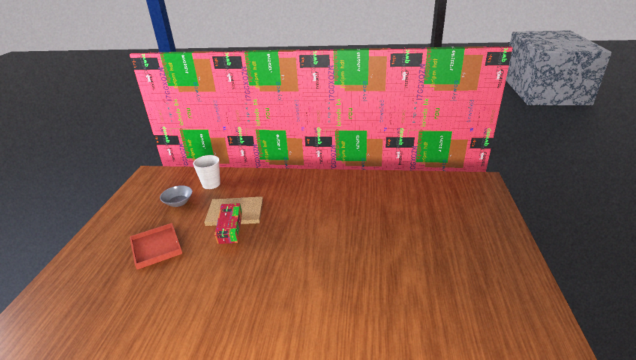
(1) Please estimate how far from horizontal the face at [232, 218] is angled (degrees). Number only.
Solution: 9
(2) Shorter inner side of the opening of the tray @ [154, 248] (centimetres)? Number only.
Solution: 9.3
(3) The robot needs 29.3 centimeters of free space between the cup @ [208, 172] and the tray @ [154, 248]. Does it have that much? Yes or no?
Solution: no
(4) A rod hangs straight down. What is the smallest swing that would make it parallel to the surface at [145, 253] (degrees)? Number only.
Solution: 90
